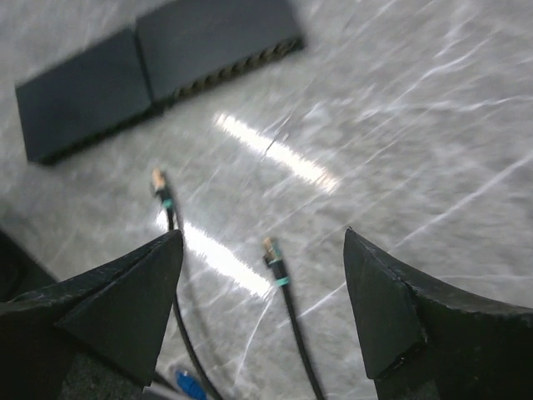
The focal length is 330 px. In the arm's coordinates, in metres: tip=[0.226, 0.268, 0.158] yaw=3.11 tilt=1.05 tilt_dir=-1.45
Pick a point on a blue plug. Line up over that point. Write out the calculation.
Blue plug: pixel (187, 383)
Where the gripper would land: (311, 244)
Error right in the image ≈ -0.110 m
Error up in the image ≈ -0.124 m
Image right, in the arm's axes = (cos(yaw), sin(yaw)) = (cos(3.11), sin(3.11)) = (-1.000, 0.032)
Image up, in the arm's axes = (-sin(yaw), cos(yaw)) = (-0.032, -1.000)
Move = error right × image right + error up × image up = -0.110 × (-1.000, 0.032) + (-0.124) × (-0.032, -1.000) = (0.114, 0.120) m
New position = tip + move = (0.226, 0.268) + (0.114, 0.120) = (0.340, 0.388) m
Distance to move = √(0.114² + 0.120²) = 0.166 m
Lined up already (within 0.02 m)? 0.166 ≥ 0.02, so no
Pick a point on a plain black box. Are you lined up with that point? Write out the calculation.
Plain black box: pixel (95, 91)
Where the gripper would land: (311, 244)
Error right in the image ≈ -0.221 m
Error up in the image ≈ 0.159 m
Image right, in the arm's axes = (cos(yaw), sin(yaw)) = (cos(3.11), sin(3.11)) = (-1.000, 0.032)
Image up, in the arm's axes = (-sin(yaw), cos(yaw)) = (-0.032, -1.000)
Move = error right × image right + error up × image up = -0.221 × (-1.000, 0.032) + 0.159 × (-0.032, -1.000) = (0.216, -0.166) m
New position = tip + move = (0.226, 0.268) + (0.216, -0.166) = (0.442, 0.102) m
Distance to move = √(0.216² + (-0.166)²) = 0.272 m
Lined up (within 0.02 m)? 0.272 ≥ 0.02, so no
